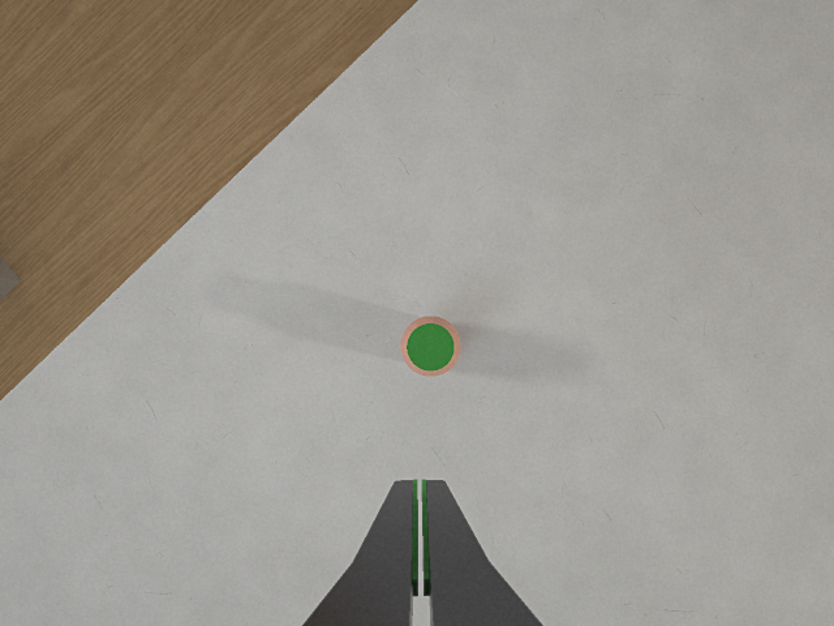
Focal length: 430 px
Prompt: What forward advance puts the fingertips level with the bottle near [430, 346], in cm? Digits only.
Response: 15.8

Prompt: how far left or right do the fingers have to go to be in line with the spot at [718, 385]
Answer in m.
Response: right by 0.271

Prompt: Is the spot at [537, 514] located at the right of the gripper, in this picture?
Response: yes

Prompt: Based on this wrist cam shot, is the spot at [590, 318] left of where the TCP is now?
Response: no

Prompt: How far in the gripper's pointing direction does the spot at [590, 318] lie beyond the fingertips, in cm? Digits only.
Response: 28.0

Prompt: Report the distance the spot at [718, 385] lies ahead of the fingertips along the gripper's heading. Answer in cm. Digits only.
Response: 25.6

